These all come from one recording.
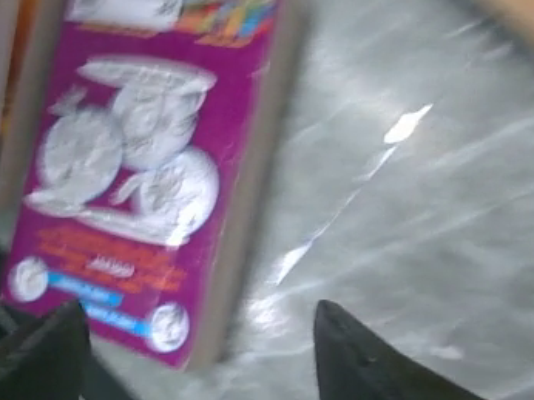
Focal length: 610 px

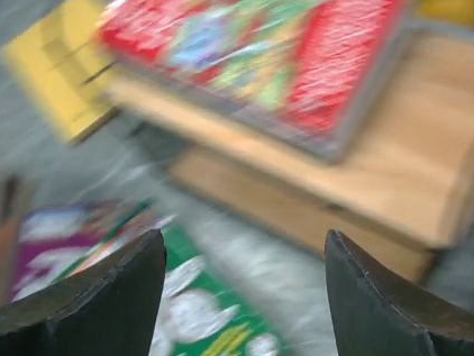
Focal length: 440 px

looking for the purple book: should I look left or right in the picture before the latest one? left
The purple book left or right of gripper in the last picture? left
